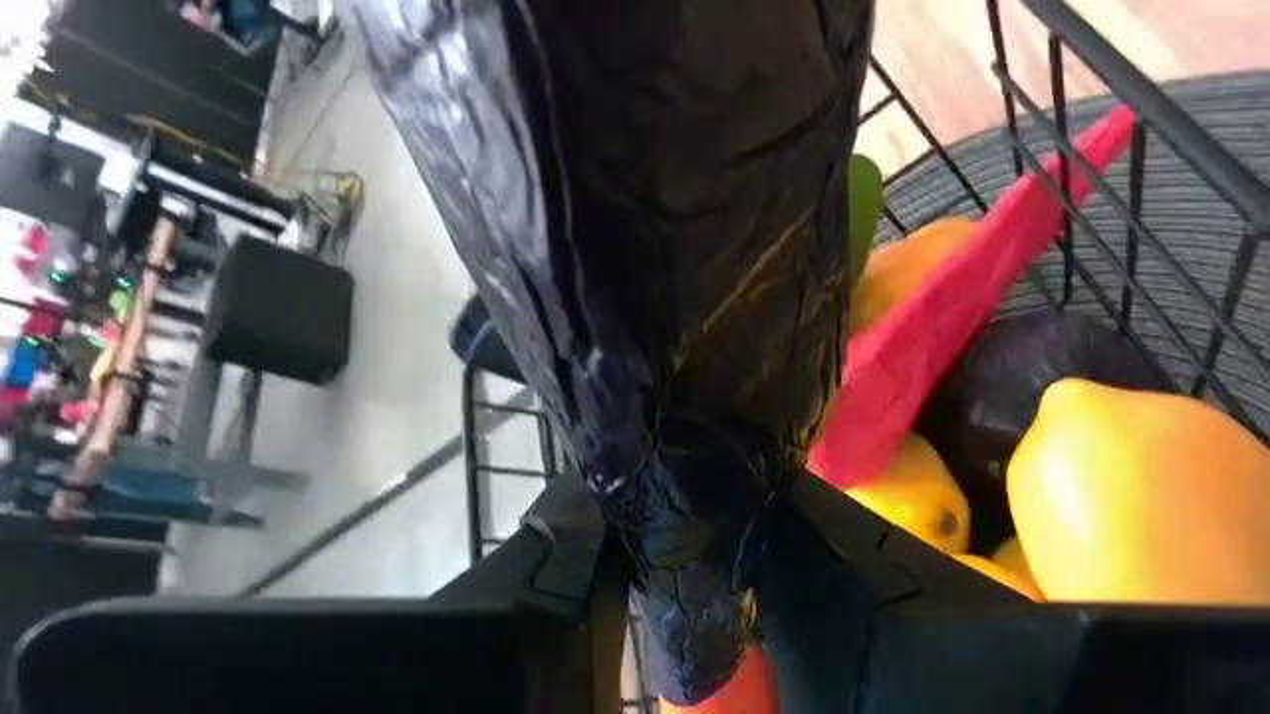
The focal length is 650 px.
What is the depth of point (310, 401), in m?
3.316
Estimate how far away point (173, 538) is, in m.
4.333
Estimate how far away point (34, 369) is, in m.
2.847
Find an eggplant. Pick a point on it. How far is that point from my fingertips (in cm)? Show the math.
Where the fingertips would meet: at (698, 475), depth ≈ 11.0 cm
Eggplant: at (1038, 348), depth ≈ 17.2 cm
Forward = object depth − fingertip depth = 17.2 − 11.0 = 6.2 cm
Right of the fingertips ≈ 9.7 cm
Down from the fingertips ≈ -2.3 cm
Straight-line distance = √(forward² + right² + down²) = √(6.2² + 9.7² + (-2.3)²) = 11.7 cm
